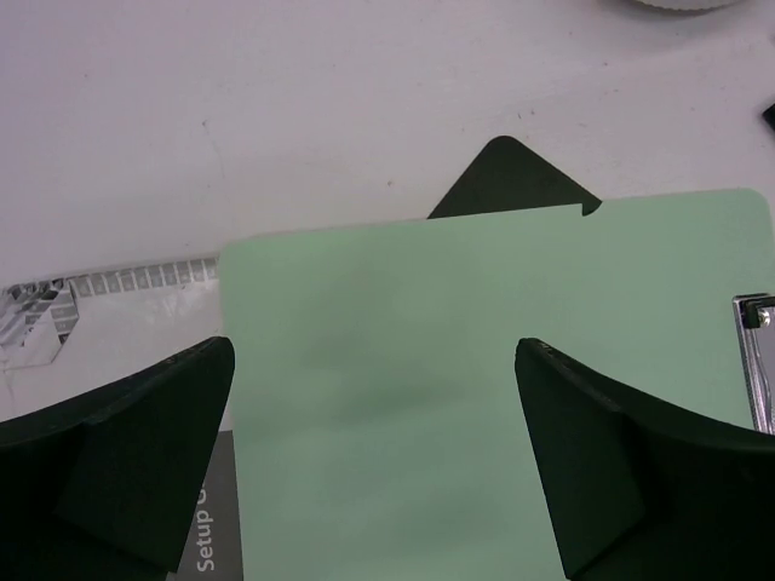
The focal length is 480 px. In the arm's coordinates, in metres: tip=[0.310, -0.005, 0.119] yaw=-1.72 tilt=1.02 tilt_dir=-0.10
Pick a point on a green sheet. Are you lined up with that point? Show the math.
Green sheet: pixel (385, 466)
Where the gripper would land if it went straight down: (396, 353)
Gap right in the picture ~ -0.006 m
Gap up in the picture ~ -0.060 m
Picture right, in the arm's axes = (cos(yaw), sin(yaw)) = (cos(-1.72), sin(-1.72)) = (-0.149, -0.989)
Picture up, in the arm's axes = (-sin(yaw), cos(yaw)) = (0.989, -0.149)
Move = gap right * picture right + gap up * picture up = -0.006 * (-0.149, -0.989) + (-0.060) * (0.989, -0.149) = (-0.058, 0.015) m
Target = tip + move = (0.310, -0.005) + (-0.058, 0.015) = (0.252, 0.010) m
Distance to move = sqrt((-0.058)**2 + 0.015**2) = 0.060 m
Lined up (within 0.02 m)? 0.060 >= 0.02, so no
